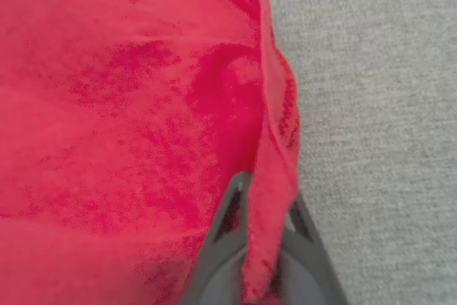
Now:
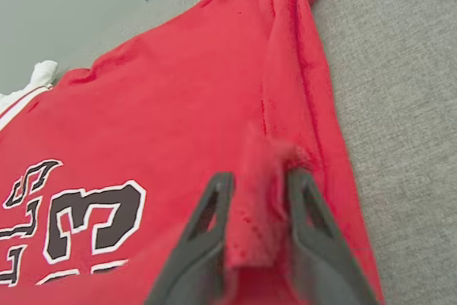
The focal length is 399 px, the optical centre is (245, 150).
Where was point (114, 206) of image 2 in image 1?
moved
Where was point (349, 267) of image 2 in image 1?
on the gripper
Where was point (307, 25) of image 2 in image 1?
moved
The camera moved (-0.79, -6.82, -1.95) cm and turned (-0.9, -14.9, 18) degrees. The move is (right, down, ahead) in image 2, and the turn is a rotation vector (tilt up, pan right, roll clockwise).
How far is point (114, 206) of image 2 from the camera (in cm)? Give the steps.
In image 1: it moved, so can't triangulate
Depth ≈ 22.1 cm
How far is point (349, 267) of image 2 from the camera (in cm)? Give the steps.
In image 1: it moves with the camera, so can't triangulate
Depth ≈ 7.2 cm
